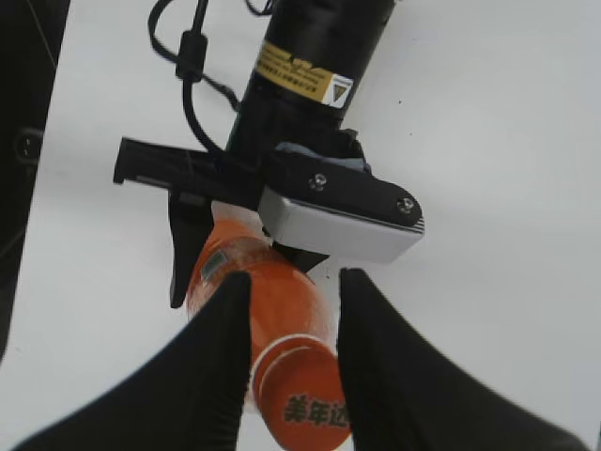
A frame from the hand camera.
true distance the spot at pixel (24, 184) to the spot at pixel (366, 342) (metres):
0.39
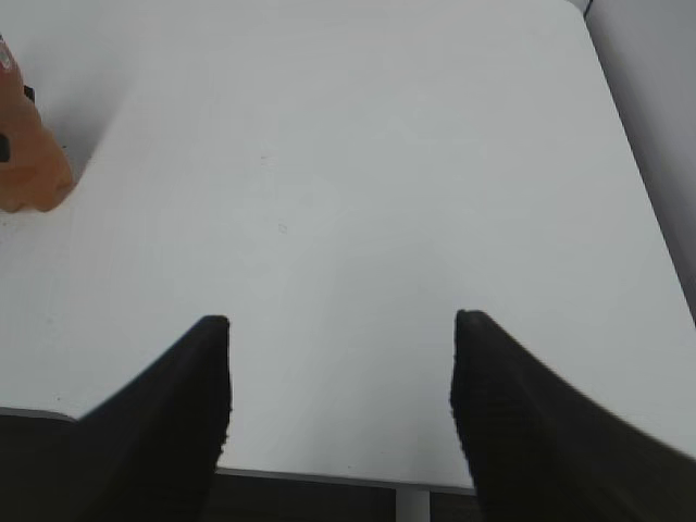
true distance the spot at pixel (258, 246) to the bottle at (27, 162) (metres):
0.17
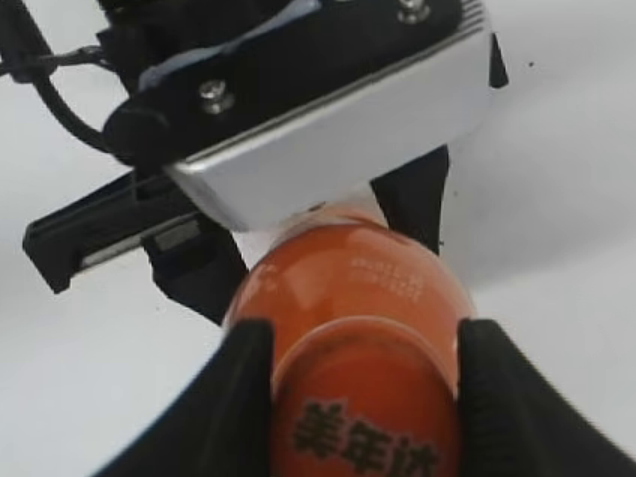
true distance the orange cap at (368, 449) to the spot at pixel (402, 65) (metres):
0.09
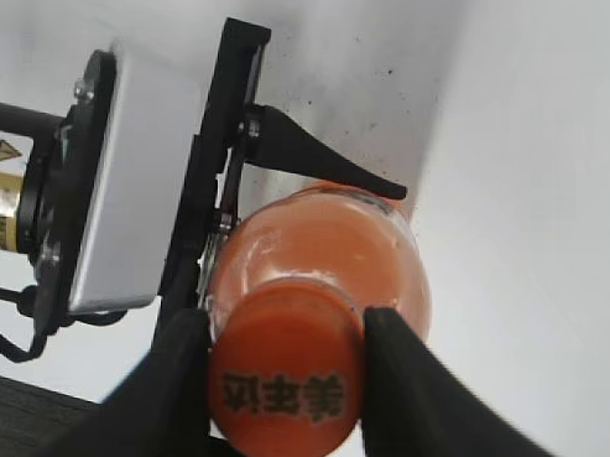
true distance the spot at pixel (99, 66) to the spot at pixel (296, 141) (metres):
0.11
